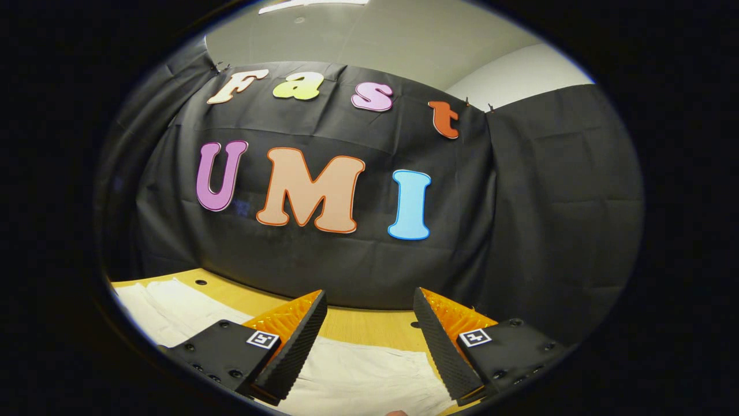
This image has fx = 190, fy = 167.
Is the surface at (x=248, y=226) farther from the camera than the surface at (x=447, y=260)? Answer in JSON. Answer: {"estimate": false}
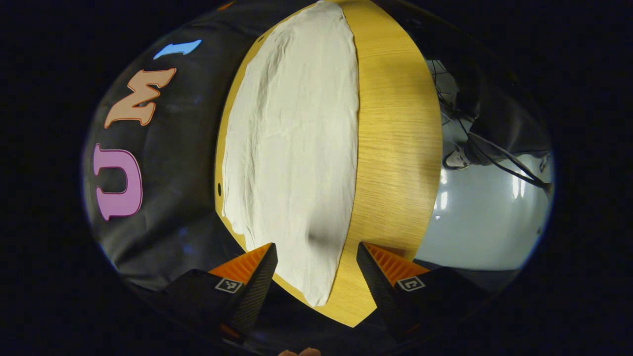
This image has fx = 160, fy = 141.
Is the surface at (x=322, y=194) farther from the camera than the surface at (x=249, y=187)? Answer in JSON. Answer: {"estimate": false}
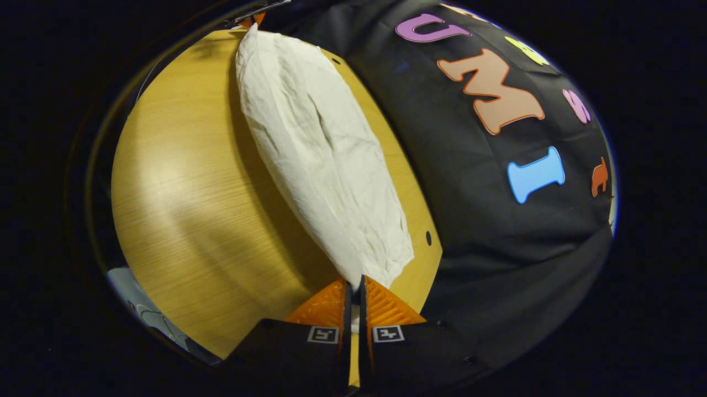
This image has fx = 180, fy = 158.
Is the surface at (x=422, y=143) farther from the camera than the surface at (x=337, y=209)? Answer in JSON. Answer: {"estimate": true}
